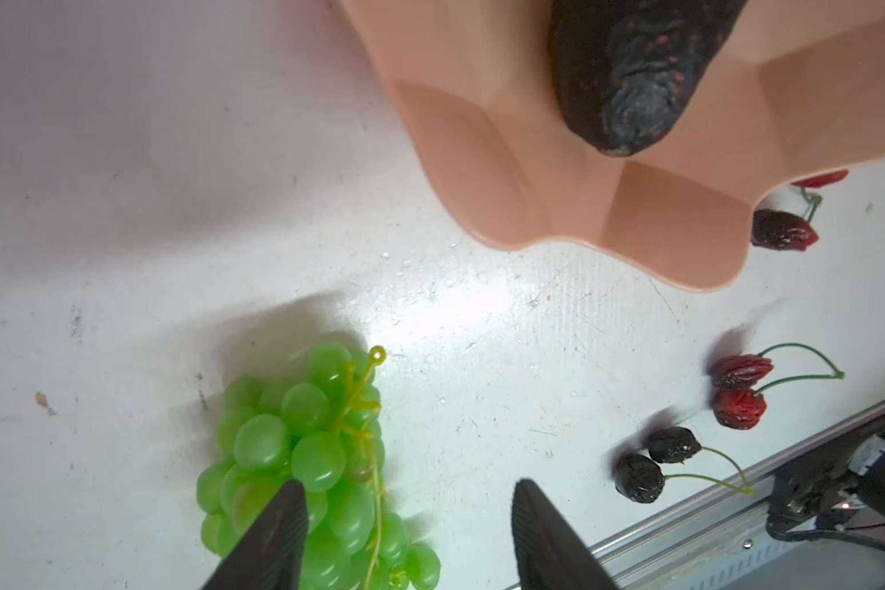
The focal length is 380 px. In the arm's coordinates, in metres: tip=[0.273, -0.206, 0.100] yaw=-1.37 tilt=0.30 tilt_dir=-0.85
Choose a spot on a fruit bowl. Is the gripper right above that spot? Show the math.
Fruit bowl: pixel (823, 89)
Where the gripper would land: (363, 377)
Error right in the picture ~ 0.181 m
Error up in the picture ~ 0.100 m
Picture right, in the arm's axes = (cos(yaw), sin(yaw)) = (cos(-1.37), sin(-1.37)) = (0.199, -0.980)
Picture up, in the arm's axes = (-sin(yaw), cos(yaw)) = (0.980, 0.199)
Move = error right * picture right + error up * picture up = 0.181 * (0.199, -0.980) + 0.100 * (0.980, 0.199) = (0.134, -0.157) m
Goal = tip + move = (0.273, -0.206) + (0.134, -0.157) = (0.407, -0.363) m
Length of the move = sqrt(0.134**2 + (-0.157)**2) = 0.206 m
Lined up (within 0.02 m)? 0.206 >= 0.02, so no
